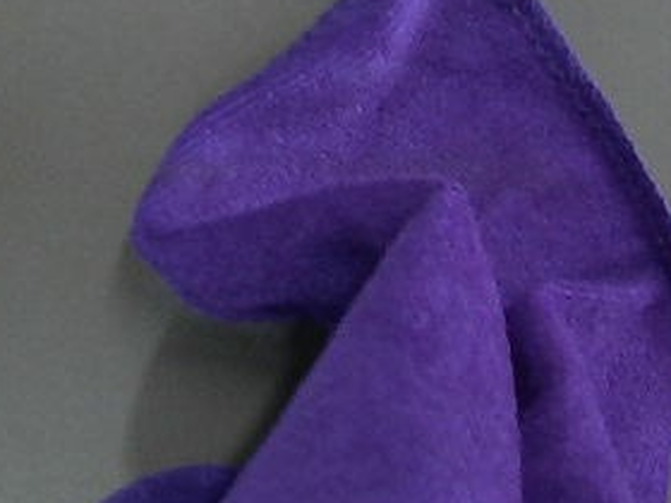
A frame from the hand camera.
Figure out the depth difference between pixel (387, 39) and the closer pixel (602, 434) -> ~3.4 centimeters
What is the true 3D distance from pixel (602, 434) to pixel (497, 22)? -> ~7.9 centimeters
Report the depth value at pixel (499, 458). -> ~13.2 centimeters
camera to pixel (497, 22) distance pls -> ~19.8 centimeters
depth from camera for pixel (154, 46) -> ~20.0 centimeters
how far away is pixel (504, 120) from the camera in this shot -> ~20.2 centimeters
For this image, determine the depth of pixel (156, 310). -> ~20.7 centimeters
